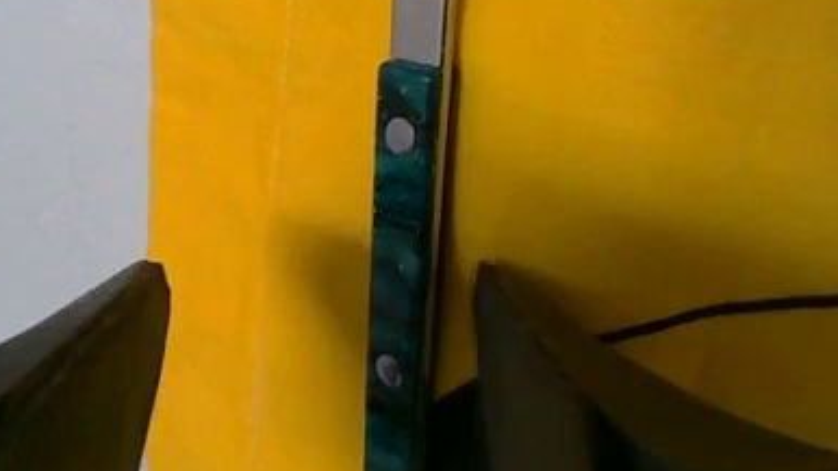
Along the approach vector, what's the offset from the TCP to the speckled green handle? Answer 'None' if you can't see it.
0.9cm
